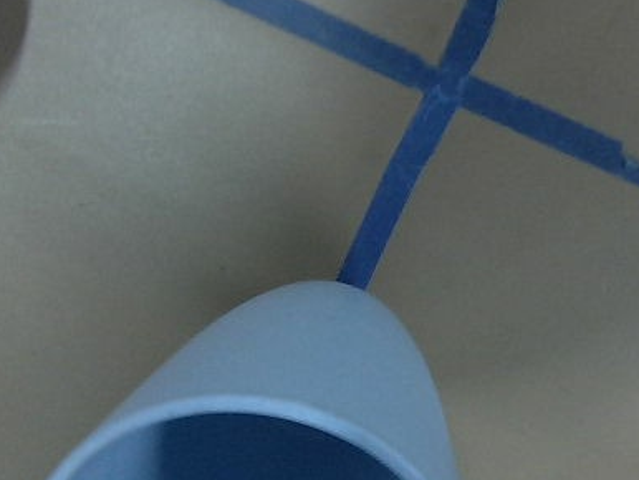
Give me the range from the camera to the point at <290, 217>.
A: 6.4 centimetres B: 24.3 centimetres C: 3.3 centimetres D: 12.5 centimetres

B

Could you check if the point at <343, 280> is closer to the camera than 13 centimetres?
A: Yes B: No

B

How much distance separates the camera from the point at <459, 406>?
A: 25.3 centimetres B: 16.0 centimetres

A

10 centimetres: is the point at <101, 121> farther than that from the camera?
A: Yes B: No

A

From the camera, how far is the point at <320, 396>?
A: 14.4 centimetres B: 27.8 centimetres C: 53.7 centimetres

A

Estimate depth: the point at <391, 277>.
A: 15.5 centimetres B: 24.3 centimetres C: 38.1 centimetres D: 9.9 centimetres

B

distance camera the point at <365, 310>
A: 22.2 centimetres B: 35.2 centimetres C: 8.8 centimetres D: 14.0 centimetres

A

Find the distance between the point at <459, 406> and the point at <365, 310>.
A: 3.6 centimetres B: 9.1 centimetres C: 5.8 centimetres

C

